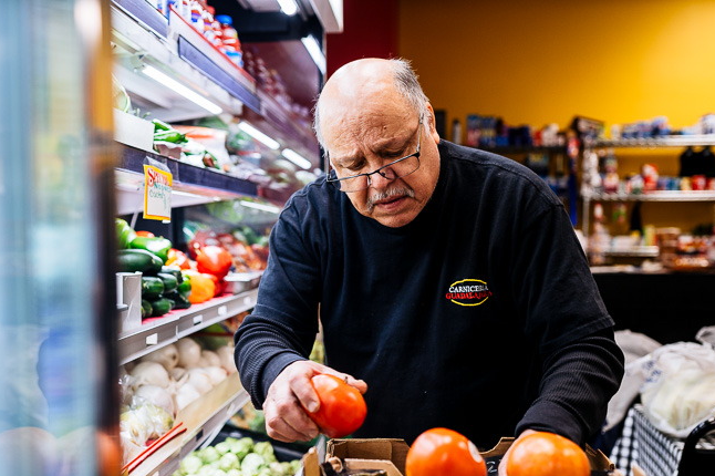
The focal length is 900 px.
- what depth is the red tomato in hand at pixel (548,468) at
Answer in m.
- 0.910 m
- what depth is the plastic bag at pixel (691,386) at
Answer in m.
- 2.040 m
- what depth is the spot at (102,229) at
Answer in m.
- 0.743 m
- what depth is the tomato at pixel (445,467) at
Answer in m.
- 0.915 m
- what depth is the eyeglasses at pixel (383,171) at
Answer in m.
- 1.337 m
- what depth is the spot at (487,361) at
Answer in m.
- 1.441 m
